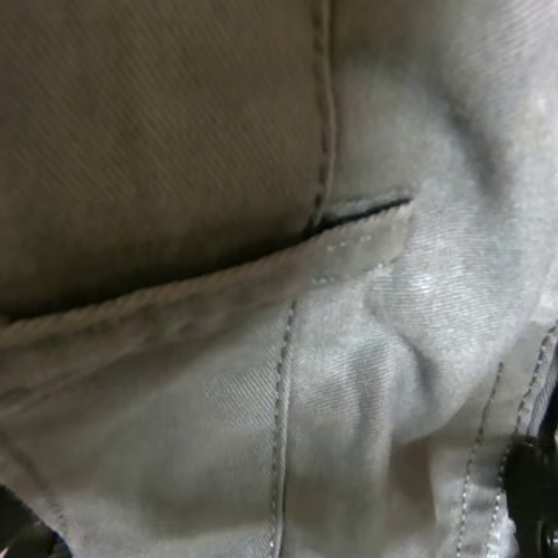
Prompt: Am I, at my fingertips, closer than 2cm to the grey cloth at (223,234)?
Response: no

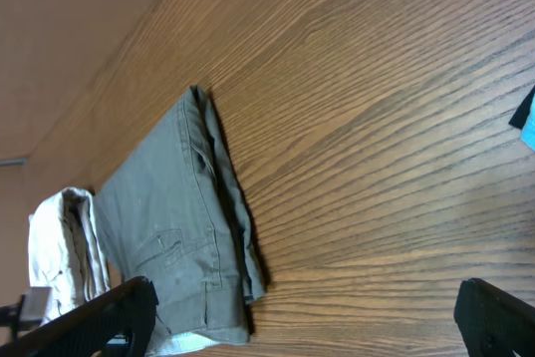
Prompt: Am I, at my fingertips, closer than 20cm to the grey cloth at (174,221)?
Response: no

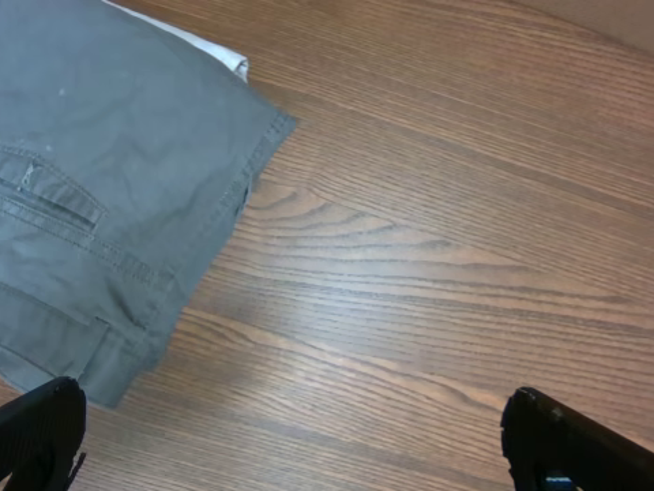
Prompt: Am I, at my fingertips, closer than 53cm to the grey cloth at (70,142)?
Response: yes

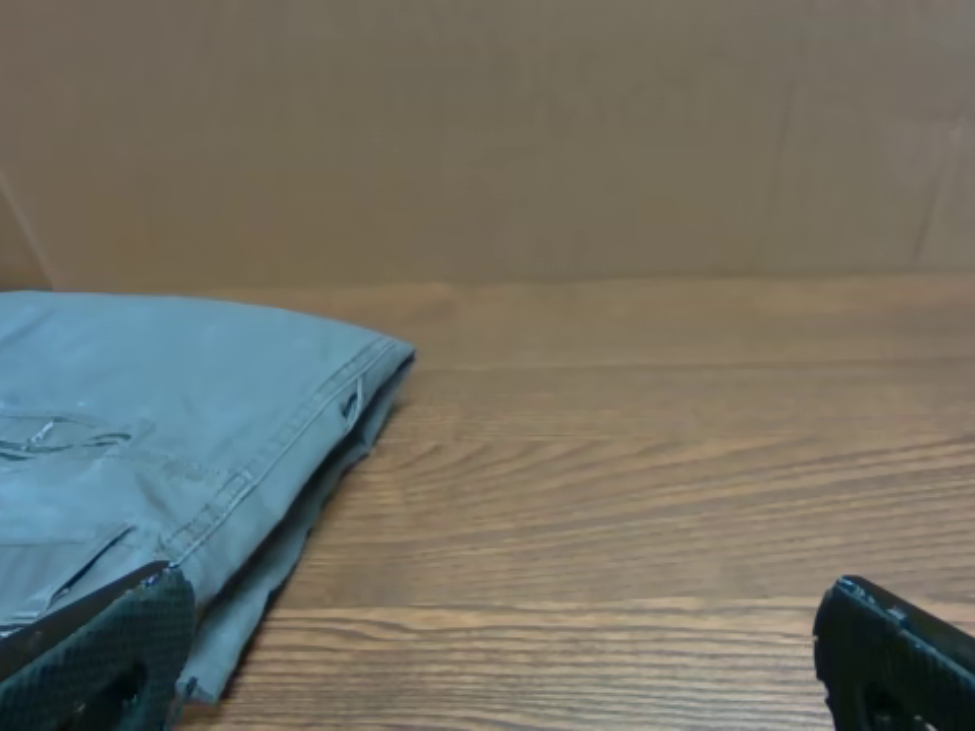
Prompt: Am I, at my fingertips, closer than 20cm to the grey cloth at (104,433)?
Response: no

